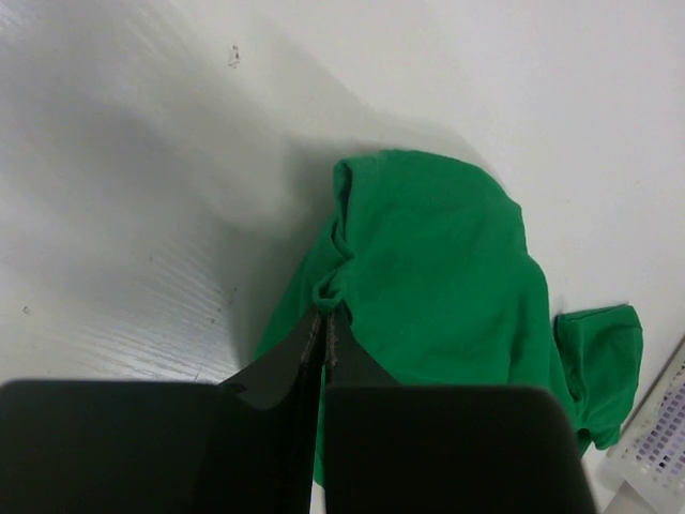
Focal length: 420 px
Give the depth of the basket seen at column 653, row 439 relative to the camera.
About 58.9 centimetres
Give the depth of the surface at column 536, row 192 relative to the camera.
About 28.5 centimetres
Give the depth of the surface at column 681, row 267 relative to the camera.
About 50.7 centimetres
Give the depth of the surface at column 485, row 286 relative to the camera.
About 27.0 centimetres
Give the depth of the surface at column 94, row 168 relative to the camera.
About 14.0 centimetres
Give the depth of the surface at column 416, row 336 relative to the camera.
About 25.4 centimetres
